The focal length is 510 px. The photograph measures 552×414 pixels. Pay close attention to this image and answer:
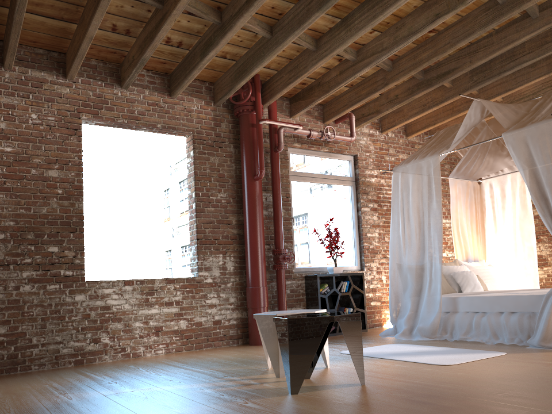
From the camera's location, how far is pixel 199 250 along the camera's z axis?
247 inches

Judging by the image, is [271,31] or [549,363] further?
[271,31]

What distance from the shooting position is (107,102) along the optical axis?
19.7 feet

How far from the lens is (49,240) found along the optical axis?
5.42 metres

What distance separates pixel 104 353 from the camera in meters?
5.49

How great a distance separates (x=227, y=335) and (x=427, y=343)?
2449mm

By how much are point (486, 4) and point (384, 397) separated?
431 cm

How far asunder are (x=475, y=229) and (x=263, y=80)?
3657 millimetres

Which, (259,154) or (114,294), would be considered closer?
(114,294)

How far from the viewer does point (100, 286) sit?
18.4 feet

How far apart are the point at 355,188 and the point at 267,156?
165 centimetres

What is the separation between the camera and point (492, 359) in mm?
3984

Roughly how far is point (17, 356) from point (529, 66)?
23.0 ft

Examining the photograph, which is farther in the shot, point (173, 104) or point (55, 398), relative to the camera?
point (173, 104)

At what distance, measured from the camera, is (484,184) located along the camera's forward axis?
7310mm

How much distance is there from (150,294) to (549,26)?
5.22 metres

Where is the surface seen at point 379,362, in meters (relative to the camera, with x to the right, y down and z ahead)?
(0.90, 1.33, 4.22)

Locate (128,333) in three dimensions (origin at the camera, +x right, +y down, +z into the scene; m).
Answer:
(-1.64, 1.41, 5.66)

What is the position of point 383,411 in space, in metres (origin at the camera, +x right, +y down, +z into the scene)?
(0.57, 1.08, 2.58)

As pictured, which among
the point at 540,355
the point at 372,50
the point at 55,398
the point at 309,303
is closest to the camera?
the point at 55,398

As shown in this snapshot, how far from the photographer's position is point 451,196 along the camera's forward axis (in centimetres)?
699

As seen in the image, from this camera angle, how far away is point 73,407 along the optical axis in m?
3.21

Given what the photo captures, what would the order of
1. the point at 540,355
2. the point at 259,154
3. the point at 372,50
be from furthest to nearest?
the point at 259,154, the point at 372,50, the point at 540,355
